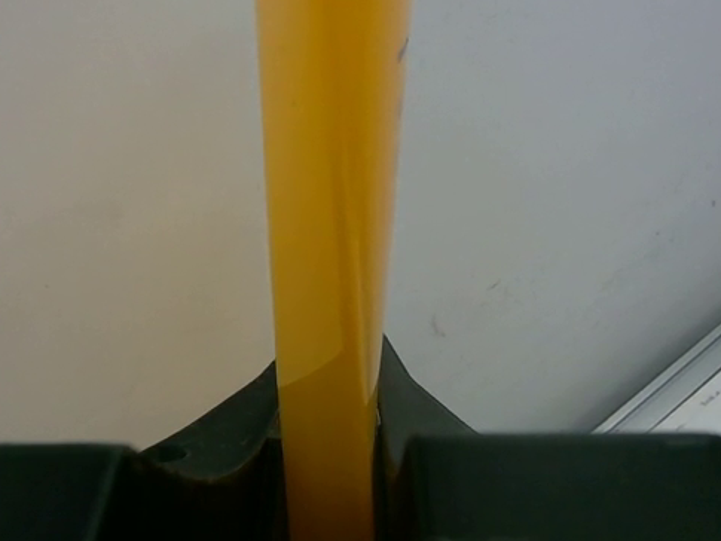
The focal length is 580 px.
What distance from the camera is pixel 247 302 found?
15.19 inches

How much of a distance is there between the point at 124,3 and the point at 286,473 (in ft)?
0.971

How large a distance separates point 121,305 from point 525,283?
1.131 feet

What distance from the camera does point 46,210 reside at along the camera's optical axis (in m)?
0.310

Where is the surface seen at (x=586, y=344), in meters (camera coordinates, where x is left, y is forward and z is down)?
(-0.235, 0.601, 0.077)

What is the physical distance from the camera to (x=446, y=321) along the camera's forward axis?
19.26 inches

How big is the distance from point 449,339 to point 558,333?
14.2 centimetres

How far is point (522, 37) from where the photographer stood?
445 millimetres

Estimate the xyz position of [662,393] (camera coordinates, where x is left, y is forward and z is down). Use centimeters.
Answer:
(-33.2, 63.2, 13.5)

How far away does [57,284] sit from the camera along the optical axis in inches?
12.68

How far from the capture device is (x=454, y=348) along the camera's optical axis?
0.502 m

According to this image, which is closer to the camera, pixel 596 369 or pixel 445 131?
pixel 445 131

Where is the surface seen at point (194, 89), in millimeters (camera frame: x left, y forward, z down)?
(95, 331, -103)

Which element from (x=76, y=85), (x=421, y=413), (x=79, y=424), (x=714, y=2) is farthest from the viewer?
(x=714, y=2)

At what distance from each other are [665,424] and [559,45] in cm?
38.8

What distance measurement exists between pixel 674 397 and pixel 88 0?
0.635 m

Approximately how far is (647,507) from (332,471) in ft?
0.174

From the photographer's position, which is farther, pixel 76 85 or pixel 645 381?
pixel 645 381

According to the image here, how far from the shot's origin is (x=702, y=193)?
0.631 meters

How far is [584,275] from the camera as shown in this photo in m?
0.568

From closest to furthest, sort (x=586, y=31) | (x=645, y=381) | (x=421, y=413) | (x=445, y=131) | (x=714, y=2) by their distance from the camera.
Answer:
(x=421, y=413) < (x=445, y=131) < (x=586, y=31) < (x=714, y=2) < (x=645, y=381)

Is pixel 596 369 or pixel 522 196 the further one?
pixel 596 369

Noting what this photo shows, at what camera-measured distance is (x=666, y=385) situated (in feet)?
2.100
